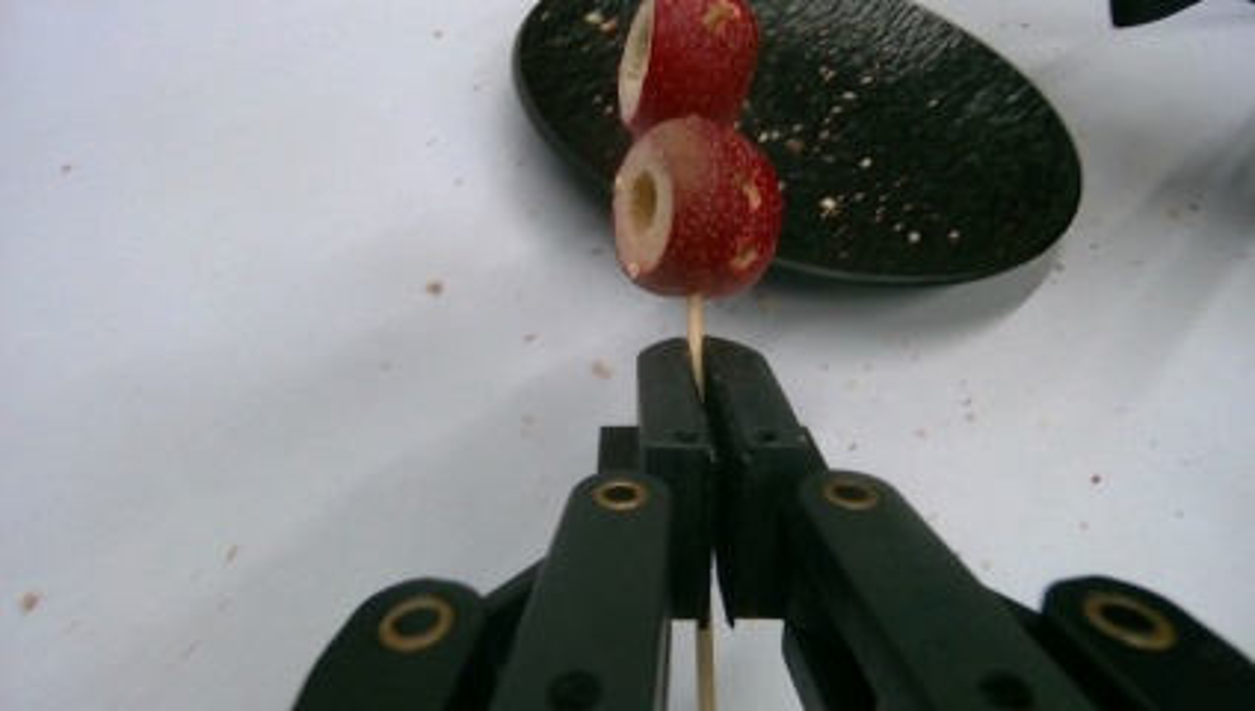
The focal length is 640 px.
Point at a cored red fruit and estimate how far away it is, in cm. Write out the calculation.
Position in the image: (694, 182)
Edges: (697, 117), (697, 291)
Apparent size = 291 - 117 = 174 px
Physical size ≈ 2.3 cm
Depth = focal length · physical size / apparent size = 640 · 2.3 / 174 = 8.5 cm
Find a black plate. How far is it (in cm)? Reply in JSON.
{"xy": [913, 140], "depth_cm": 24.6}
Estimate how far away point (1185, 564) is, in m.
0.159
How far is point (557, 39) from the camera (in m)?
0.240
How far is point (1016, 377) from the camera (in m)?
0.191
